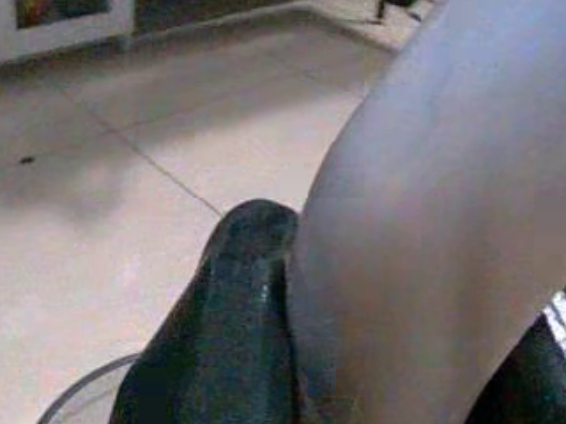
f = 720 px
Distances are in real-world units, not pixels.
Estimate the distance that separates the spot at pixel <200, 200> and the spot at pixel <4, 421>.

45.9 centimeters

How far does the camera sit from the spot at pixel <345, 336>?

6.2 centimeters

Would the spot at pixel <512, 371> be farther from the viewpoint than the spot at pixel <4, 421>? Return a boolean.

false

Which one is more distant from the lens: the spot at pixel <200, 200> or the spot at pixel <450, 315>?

the spot at pixel <200, 200>

